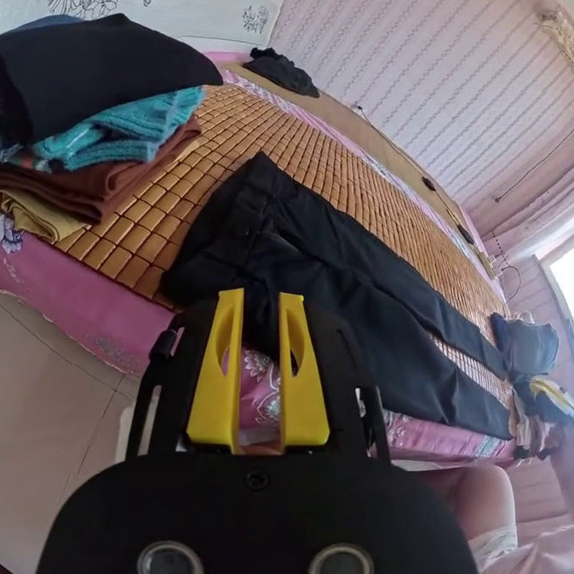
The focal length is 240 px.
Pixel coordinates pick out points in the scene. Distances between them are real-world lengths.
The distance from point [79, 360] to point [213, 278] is 59.6 cm.
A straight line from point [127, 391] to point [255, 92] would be 108.4 cm long.
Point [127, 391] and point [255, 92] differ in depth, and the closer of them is point [127, 391].
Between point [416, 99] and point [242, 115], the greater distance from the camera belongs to point [416, 99].
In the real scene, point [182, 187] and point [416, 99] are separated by 192.0 cm, point to point.
